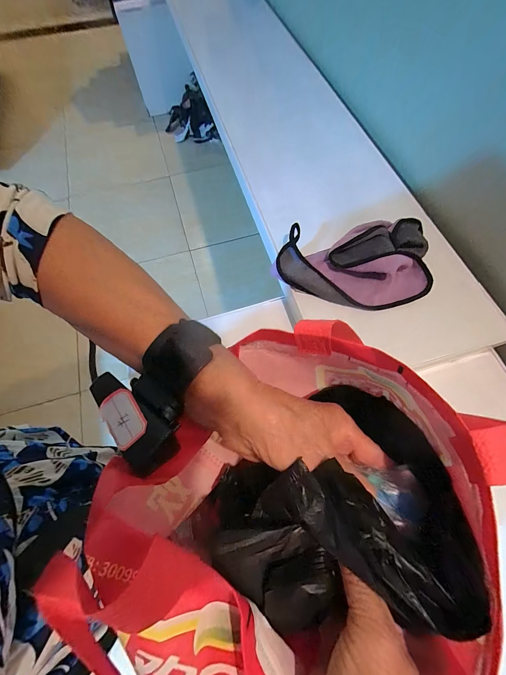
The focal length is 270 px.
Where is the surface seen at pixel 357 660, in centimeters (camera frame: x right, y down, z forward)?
(5.0, 15.5, 13.2)

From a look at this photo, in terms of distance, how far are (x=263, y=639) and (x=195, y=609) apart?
0.137 feet

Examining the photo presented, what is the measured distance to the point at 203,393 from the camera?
170 millimetres

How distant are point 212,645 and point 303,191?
1375 millimetres

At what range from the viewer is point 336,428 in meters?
0.184

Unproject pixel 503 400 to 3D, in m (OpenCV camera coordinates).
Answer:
(0.398, 0.100, 0.436)

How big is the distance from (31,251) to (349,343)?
209mm

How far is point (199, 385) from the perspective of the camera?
16.9 centimetres

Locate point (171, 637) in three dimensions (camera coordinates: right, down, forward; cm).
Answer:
(-4.1, 15.0, 13.8)

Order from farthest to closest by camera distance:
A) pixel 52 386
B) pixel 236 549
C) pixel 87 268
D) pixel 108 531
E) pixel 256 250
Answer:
pixel 256 250 > pixel 52 386 > pixel 87 268 > pixel 236 549 > pixel 108 531

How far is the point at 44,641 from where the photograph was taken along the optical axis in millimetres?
265

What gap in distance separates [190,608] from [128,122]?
7.189 feet

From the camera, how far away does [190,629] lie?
0.143 m

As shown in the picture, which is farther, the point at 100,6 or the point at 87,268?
the point at 100,6

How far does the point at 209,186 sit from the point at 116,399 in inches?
63.76

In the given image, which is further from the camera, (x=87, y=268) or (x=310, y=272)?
(x=310, y=272)

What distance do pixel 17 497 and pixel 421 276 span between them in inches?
23.59

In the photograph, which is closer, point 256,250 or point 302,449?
point 302,449

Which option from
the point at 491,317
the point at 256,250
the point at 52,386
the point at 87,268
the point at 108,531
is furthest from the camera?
the point at 256,250

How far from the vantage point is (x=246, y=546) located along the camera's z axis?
16.0cm

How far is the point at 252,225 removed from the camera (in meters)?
1.423

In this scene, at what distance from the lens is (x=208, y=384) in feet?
0.550

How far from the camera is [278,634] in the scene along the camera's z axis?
0.527ft
